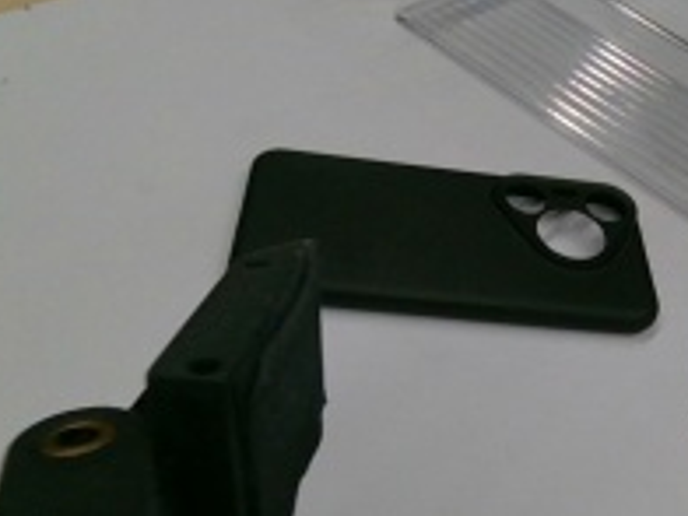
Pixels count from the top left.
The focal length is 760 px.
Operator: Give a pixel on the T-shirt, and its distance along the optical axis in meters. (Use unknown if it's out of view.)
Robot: unknown
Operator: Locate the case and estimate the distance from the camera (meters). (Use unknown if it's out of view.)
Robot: column 426, row 240, 0.298 meters
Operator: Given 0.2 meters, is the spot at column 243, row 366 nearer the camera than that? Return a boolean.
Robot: True
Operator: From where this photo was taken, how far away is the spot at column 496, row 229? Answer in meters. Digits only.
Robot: 0.305
